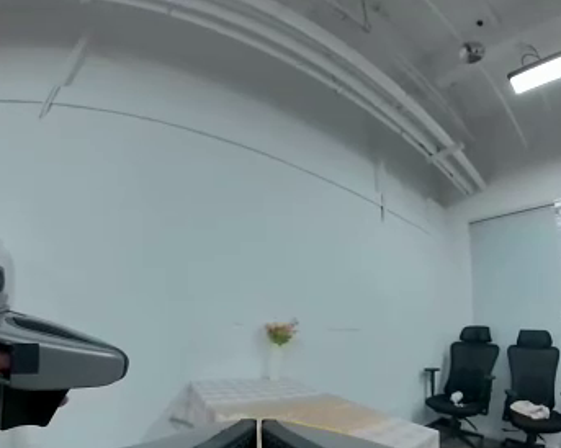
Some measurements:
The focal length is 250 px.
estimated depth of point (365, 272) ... 180 cm
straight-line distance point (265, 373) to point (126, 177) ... 129 cm
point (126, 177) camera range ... 117 cm
